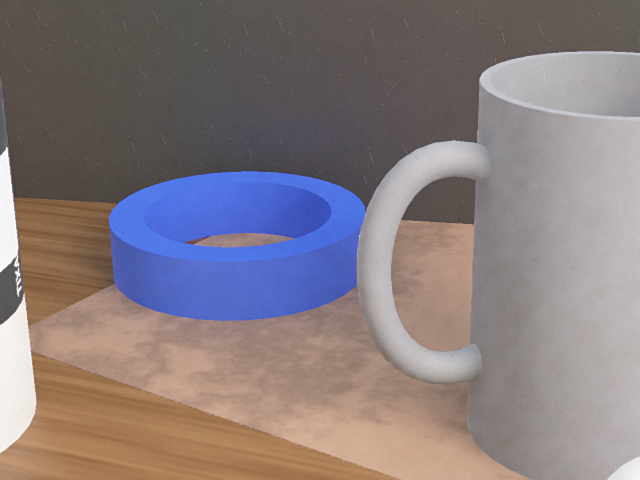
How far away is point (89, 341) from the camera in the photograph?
1.451ft

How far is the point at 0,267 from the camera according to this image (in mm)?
360

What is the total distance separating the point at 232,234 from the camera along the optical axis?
21.23 inches

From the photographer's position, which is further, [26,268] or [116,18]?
[116,18]

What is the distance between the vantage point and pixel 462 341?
17.28 inches

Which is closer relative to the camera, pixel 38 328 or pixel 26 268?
pixel 38 328

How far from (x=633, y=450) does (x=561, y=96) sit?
111 mm

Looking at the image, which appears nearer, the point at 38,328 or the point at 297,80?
the point at 38,328

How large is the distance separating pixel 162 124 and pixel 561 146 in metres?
0.28

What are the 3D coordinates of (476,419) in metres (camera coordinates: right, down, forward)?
(0.048, 0.055, 0.372)

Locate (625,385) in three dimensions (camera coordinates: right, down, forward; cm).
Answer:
(8.4, 4.0, 33.5)

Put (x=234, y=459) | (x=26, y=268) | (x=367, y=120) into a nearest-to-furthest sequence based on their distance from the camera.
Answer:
(x=234, y=459) < (x=26, y=268) < (x=367, y=120)

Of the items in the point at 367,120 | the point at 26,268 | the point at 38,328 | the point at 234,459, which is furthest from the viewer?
the point at 367,120

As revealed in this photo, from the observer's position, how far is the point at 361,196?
0.55m

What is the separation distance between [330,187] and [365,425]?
16.1cm

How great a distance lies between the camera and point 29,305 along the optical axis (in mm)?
473

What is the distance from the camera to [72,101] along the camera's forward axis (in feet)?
1.85

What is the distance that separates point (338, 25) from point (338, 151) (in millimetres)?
57

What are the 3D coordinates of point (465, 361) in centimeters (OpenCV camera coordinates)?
(4.3, 3.6, 36.2)

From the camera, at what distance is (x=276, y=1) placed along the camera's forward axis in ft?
1.73

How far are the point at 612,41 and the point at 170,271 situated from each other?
0.678 ft

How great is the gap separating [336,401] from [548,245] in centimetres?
10.4

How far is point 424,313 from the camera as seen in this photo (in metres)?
0.46
